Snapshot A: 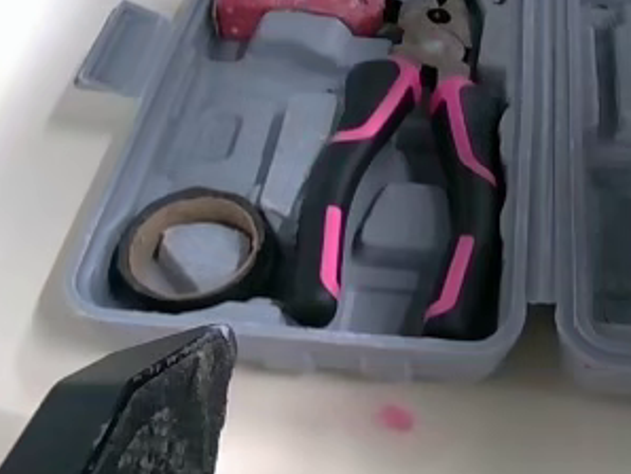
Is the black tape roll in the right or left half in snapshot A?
left
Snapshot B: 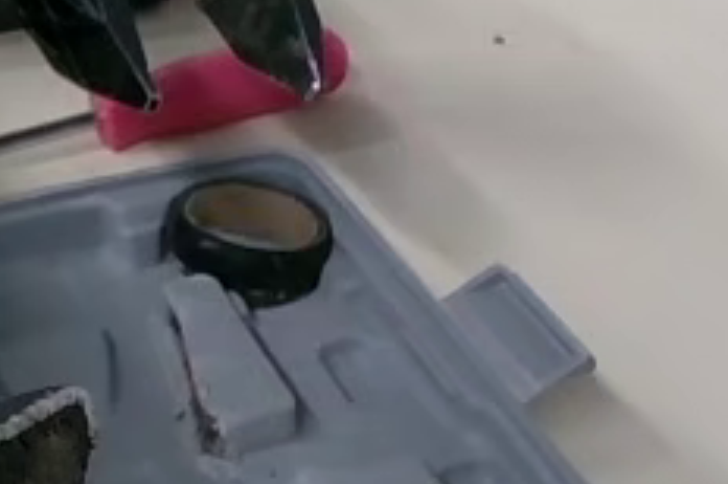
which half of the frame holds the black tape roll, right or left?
left
